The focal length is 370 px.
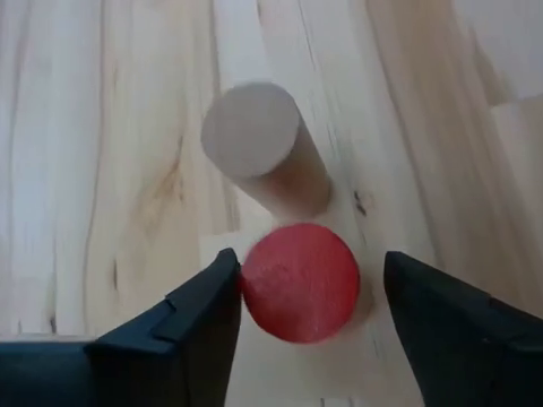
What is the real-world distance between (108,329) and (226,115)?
12.1 cm

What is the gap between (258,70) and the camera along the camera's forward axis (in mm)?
180

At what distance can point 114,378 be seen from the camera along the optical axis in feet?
0.13

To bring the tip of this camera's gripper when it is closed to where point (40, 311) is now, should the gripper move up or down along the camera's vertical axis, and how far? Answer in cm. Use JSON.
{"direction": "down", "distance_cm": 3.3}

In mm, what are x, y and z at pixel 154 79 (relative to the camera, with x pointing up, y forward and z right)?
(67, 198, -63)

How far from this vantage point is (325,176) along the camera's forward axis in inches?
5.40

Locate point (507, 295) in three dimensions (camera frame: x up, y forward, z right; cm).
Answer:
(-3.2, 12.5, 8.3)

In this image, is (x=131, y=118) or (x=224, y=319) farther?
(x=131, y=118)

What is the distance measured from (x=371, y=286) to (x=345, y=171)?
0.05 m

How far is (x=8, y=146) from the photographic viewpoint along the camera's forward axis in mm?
218

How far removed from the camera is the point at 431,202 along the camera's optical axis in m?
0.14

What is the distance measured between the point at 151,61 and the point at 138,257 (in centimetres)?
10.7

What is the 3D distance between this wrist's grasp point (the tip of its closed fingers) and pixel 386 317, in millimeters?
46

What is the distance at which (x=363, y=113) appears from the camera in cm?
15.8

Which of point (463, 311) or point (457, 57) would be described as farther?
point (457, 57)

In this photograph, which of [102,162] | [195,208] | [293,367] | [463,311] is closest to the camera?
[463,311]

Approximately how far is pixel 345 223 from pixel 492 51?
0.09 metres

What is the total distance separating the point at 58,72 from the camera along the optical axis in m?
0.22

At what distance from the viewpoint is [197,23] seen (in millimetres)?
200

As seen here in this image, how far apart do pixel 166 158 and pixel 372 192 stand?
0.10 m

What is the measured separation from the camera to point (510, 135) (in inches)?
5.46

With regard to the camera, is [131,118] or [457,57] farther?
[131,118]

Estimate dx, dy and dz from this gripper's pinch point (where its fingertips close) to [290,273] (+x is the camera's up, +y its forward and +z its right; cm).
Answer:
(0.3, -2.0, -0.8)

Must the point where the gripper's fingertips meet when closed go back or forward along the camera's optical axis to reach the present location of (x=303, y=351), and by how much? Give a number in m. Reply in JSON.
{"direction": "forward", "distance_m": 0.031}

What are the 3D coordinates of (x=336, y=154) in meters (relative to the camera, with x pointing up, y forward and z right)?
(0.021, 0.157, 0.028)

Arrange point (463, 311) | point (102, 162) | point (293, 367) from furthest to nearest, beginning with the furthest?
point (102, 162)
point (293, 367)
point (463, 311)

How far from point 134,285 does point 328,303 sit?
0.11 m
